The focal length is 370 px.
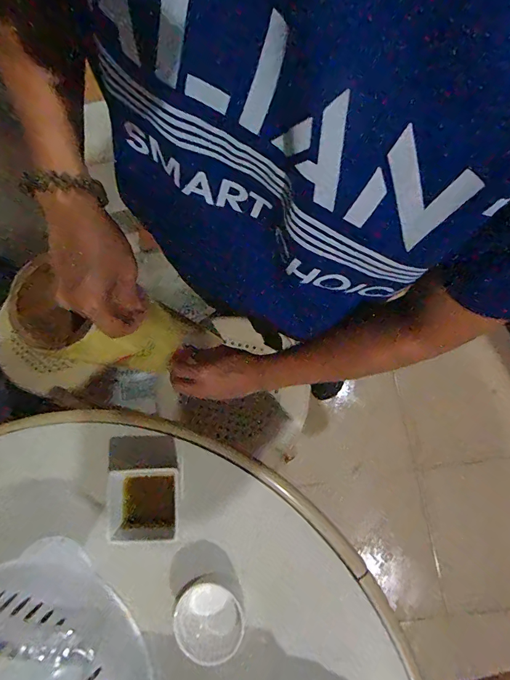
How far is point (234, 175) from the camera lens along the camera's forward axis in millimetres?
215

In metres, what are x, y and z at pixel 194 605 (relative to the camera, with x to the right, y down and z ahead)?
(-0.071, 0.316, 0.442)

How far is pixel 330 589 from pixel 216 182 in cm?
46.6

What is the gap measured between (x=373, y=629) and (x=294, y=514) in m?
0.148

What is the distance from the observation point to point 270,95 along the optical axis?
16.8 cm

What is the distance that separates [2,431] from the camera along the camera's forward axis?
51.6cm

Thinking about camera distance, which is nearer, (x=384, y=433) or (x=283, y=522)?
(x=283, y=522)

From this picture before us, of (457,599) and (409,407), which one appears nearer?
(457,599)

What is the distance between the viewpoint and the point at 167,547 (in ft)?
1.503

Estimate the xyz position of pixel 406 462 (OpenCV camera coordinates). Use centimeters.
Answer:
(49.1, 39.7, 120.0)

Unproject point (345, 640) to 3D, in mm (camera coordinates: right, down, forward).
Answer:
(105, 350, 432)

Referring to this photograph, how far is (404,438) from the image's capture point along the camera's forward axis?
1.249 m

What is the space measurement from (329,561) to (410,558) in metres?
0.783

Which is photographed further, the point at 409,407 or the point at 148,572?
the point at 409,407

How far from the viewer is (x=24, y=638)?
0.367 metres

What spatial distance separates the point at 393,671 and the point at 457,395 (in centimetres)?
96.5

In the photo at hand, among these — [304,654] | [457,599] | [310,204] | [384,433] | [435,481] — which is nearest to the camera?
[310,204]

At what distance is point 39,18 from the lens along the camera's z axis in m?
0.225

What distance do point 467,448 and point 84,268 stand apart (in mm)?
1240

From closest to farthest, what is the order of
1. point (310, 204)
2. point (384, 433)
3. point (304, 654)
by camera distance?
point (310, 204)
point (304, 654)
point (384, 433)

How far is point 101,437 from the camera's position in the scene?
495mm

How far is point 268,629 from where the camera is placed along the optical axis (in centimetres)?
44.5

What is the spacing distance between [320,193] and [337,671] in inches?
20.59
